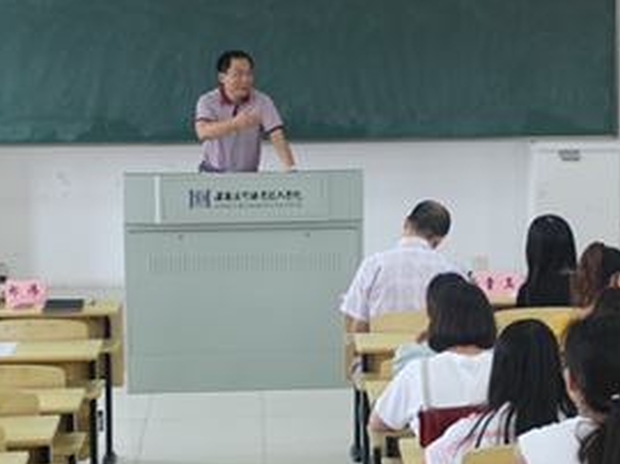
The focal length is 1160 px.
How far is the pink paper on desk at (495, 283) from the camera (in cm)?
496.5
